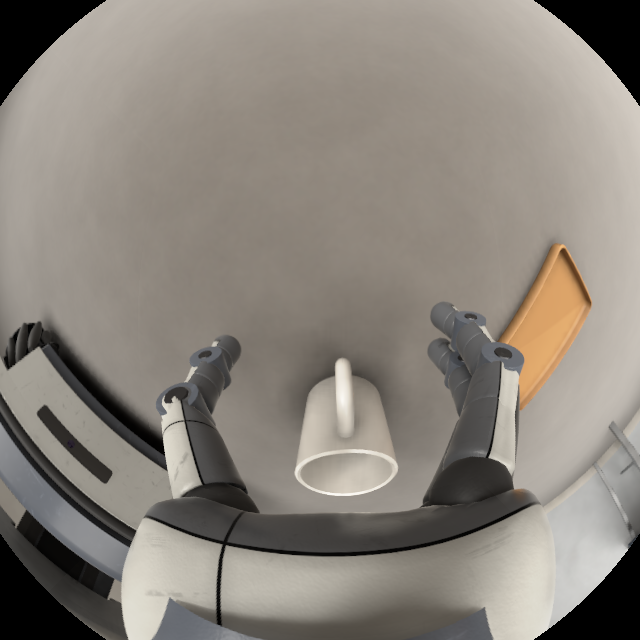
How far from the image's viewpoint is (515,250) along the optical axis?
150mm

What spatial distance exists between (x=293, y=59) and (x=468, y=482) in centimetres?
24.8

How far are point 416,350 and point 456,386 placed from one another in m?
0.11

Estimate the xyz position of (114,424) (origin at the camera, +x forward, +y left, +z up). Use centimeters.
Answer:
(21.9, 30.0, -15.3)

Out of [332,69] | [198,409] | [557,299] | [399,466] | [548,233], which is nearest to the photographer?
[198,409]

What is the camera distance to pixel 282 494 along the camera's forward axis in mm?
325

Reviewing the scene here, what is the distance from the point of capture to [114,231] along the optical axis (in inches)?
6.18

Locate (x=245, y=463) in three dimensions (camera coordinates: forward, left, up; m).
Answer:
(0.285, 0.110, -0.212)

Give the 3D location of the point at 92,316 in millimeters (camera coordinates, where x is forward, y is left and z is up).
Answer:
(199, 297, 5)

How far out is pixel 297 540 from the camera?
0.071 feet

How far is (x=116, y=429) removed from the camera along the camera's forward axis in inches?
8.53

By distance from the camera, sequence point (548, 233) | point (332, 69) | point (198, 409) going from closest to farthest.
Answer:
point (198, 409)
point (332, 69)
point (548, 233)

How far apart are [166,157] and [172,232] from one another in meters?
0.07

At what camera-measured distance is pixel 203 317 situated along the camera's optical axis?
0.624 ft

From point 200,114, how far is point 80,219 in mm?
194

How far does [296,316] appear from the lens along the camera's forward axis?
0.19 m

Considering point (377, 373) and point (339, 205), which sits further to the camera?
point (377, 373)

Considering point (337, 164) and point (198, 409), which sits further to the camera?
point (337, 164)

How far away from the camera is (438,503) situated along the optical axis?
0.101ft

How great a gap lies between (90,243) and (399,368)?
1.189 ft

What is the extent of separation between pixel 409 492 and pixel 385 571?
43.8cm

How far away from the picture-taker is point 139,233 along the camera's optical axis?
15.9 cm
